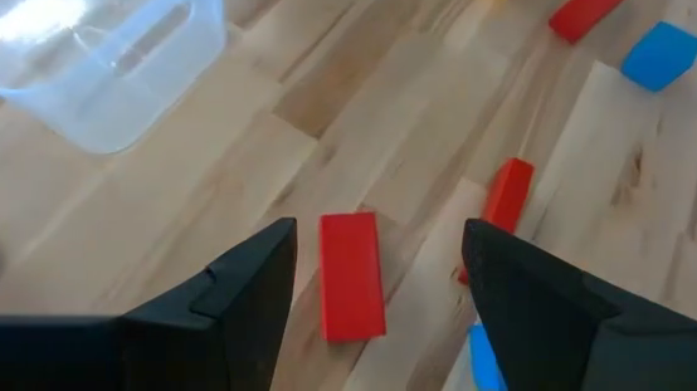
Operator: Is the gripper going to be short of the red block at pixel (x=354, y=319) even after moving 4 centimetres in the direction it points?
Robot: Yes.
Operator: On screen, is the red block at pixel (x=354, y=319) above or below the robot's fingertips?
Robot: Below.
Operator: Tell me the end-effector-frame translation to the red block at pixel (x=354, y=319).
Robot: Left 0.8 centimetres, down 7.6 centimetres, forward 5.8 centimetres.
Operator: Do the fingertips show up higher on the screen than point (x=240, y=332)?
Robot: Yes.
